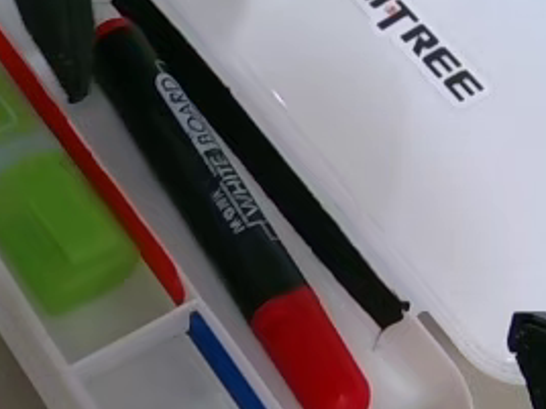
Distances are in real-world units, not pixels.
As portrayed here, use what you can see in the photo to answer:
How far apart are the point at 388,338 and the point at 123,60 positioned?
100 mm

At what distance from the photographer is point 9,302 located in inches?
6.48

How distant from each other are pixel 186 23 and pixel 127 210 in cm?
6.6

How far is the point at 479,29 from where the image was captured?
203 millimetres

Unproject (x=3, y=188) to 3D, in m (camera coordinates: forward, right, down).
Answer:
(0.175, -0.060, -0.004)

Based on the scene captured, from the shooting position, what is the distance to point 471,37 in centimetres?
20.3

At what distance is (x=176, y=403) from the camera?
7.03 inches

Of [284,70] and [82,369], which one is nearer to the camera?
[82,369]

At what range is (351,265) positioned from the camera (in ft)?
0.665

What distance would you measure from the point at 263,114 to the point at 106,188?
0.050 metres

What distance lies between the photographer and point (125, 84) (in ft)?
0.698

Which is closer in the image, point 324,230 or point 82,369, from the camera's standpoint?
point 82,369

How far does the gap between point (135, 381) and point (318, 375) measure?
4.1 cm

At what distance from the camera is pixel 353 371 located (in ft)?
0.604

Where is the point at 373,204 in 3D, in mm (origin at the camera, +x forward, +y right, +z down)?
(208, 25, 0)

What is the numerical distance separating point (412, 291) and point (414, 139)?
1.49 inches

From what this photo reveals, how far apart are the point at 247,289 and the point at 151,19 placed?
85 mm

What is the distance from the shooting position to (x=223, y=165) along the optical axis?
0.203 metres

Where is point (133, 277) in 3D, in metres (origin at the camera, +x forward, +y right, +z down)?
(0.185, -0.033, 0.017)

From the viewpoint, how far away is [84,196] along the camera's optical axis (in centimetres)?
18.2
